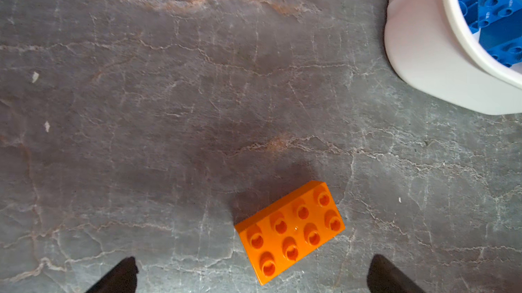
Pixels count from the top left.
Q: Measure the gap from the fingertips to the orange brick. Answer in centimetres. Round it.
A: 5 cm
